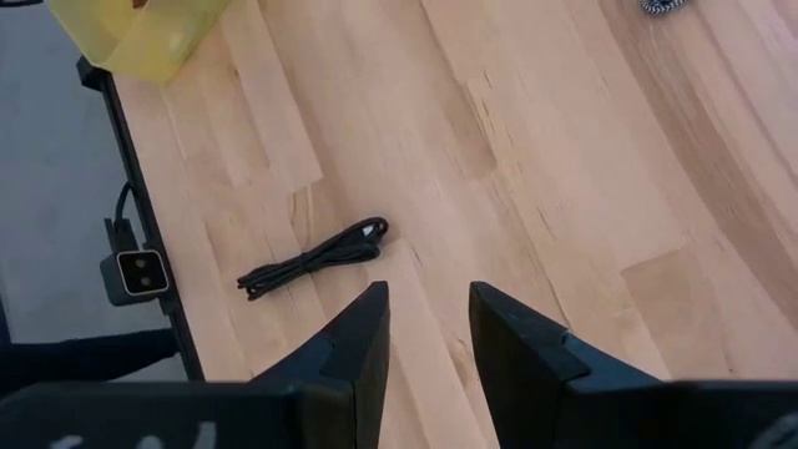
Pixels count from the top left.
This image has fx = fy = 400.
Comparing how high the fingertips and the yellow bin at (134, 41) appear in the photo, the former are lower.
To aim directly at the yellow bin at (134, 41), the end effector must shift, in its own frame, up.
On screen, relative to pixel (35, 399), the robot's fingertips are higher.
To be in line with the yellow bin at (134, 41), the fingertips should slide 25.0 centimetres left.
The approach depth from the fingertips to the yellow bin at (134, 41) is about 30.4 centimetres.
